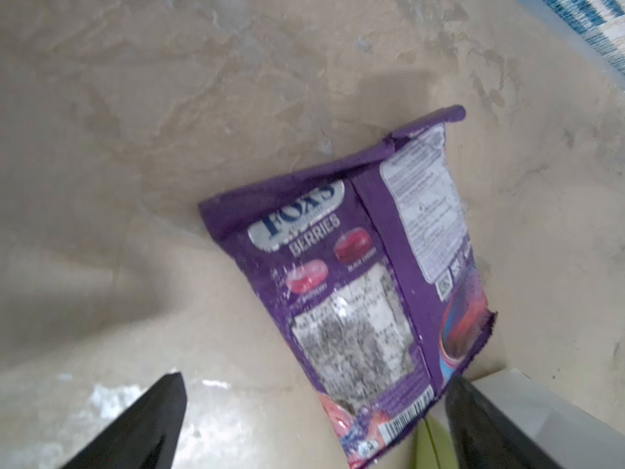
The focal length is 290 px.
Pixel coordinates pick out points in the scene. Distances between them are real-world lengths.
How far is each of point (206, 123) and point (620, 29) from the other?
16.28 inches

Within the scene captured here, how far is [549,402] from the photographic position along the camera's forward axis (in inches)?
7.55

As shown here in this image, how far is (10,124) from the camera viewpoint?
8.8 cm

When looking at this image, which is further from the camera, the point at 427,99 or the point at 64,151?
the point at 427,99

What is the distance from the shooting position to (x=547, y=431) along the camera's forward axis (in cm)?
17.1

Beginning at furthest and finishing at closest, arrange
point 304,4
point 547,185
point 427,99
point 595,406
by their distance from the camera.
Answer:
1. point 595,406
2. point 547,185
3. point 427,99
4. point 304,4

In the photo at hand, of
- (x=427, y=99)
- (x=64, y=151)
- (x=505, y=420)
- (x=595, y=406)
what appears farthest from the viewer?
(x=595, y=406)

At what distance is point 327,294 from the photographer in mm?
127

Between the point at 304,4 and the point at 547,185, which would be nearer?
the point at 304,4

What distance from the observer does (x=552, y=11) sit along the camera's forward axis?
0.770 ft

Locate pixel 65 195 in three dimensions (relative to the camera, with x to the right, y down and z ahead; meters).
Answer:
(-0.082, -0.012, 0.097)

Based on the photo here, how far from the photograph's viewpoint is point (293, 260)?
118 millimetres

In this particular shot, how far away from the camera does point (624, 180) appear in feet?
1.114

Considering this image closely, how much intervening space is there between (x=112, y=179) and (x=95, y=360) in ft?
0.202

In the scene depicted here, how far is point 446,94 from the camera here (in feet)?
0.586

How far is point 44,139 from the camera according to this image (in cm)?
9.3

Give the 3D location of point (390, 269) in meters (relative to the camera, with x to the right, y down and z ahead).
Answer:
(0.036, 0.015, 0.137)

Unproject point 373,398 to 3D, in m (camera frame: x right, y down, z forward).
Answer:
(0.030, 0.076, 0.147)

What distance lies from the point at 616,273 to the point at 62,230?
0.531 m

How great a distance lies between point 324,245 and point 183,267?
5.7 centimetres

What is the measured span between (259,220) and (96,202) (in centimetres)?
5.6

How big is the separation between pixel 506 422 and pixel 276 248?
8.4 centimetres
